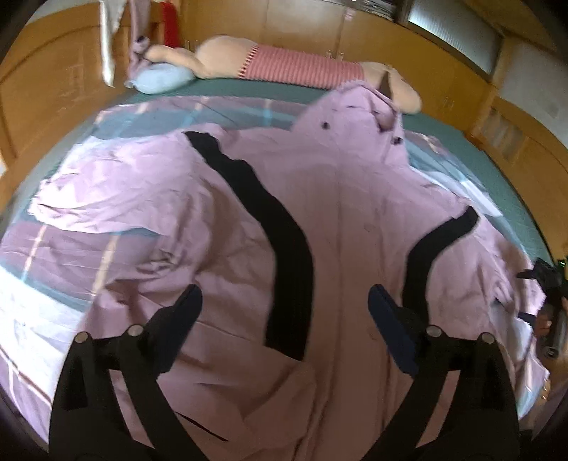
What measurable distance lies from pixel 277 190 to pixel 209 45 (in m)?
0.895

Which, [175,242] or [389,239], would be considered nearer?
[175,242]

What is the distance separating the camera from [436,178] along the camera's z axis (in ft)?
1.535

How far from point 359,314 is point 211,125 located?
382 millimetres

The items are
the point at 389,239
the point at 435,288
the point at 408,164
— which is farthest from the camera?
the point at 408,164

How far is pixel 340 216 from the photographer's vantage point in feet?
0.968

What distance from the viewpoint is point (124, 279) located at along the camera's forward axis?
154 millimetres

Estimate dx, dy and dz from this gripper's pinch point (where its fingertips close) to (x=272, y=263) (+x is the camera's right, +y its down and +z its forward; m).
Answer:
(-0.012, 0.005, 0.098)

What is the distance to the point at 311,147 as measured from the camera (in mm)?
386

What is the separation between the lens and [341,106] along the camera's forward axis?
529 mm

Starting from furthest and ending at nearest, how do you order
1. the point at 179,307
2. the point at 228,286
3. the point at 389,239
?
the point at 389,239, the point at 228,286, the point at 179,307

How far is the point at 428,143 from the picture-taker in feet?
2.090

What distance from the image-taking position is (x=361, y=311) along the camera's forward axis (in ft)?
0.683

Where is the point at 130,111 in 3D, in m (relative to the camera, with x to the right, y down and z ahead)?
(-0.496, -0.368, 0.502)

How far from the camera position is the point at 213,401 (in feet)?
0.374

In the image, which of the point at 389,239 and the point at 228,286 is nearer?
the point at 228,286

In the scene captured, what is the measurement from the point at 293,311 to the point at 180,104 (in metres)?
0.655

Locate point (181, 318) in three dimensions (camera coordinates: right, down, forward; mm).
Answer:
(-47, 43, 86)

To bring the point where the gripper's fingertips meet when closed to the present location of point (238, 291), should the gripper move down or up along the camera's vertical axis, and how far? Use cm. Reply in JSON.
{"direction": "down", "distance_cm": 2.6}

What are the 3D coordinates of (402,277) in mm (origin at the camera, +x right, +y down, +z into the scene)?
(149, 65, 240)

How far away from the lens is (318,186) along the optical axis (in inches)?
12.83

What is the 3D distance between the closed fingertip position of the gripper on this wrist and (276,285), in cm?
8.5

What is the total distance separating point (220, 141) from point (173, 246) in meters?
0.214

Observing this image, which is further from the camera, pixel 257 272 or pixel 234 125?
pixel 234 125

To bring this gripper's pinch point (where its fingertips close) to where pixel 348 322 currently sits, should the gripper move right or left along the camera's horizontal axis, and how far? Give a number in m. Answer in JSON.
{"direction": "right", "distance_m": 0.066}

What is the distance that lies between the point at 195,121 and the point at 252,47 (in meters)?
0.592

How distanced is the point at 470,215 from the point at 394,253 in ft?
0.863
